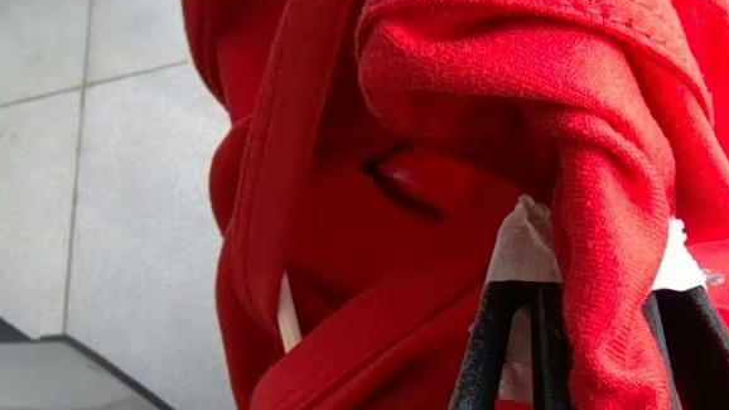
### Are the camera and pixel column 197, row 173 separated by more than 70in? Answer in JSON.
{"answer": false}

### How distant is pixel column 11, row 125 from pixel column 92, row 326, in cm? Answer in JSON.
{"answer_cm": 33.2}

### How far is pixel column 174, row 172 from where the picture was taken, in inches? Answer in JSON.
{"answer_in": 39.7}

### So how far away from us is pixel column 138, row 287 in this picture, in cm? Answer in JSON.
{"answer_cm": 91.8}

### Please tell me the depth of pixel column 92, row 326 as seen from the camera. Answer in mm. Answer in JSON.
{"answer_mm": 900}

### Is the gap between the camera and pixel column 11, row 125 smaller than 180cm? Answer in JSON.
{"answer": true}

